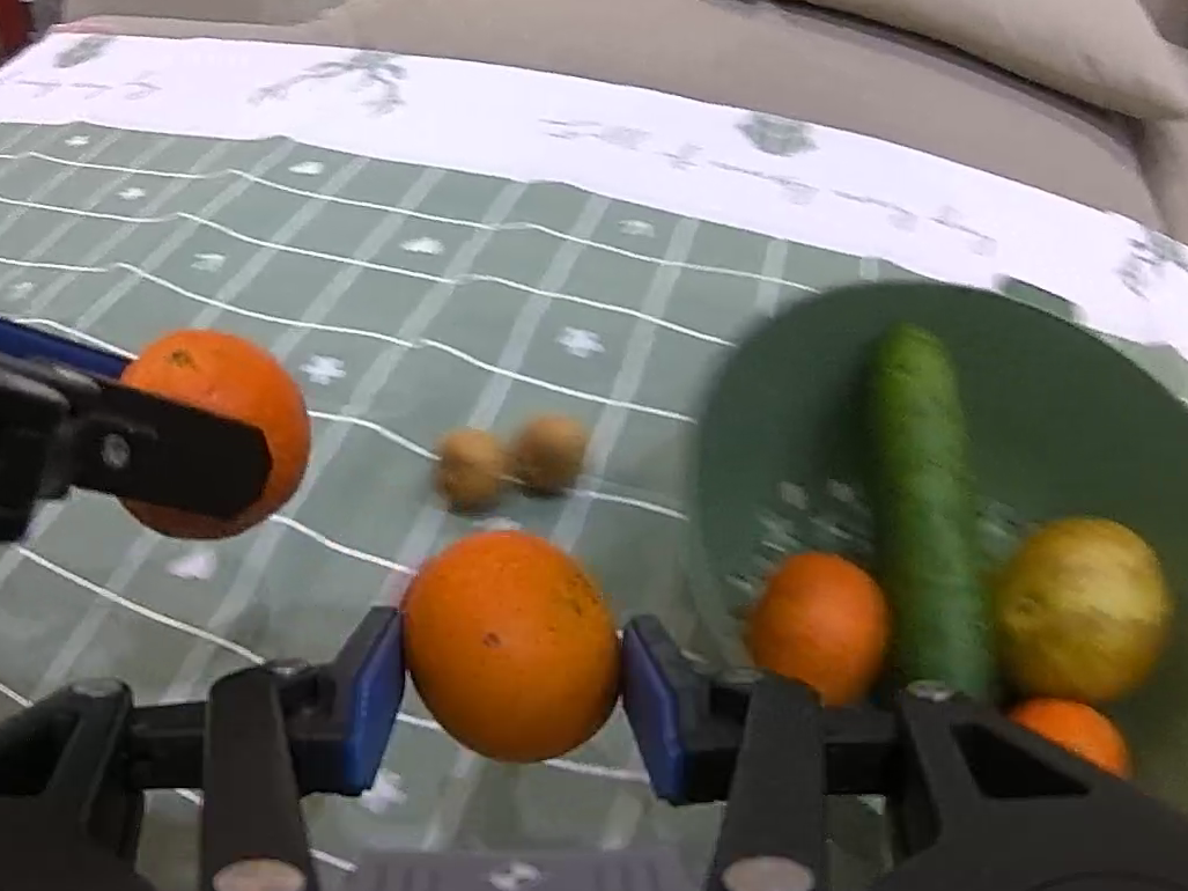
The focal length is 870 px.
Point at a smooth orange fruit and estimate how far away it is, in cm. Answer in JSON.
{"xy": [510, 645], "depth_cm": 12.8}
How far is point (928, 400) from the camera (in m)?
0.249
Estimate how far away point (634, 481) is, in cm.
31.1
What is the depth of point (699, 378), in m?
0.348
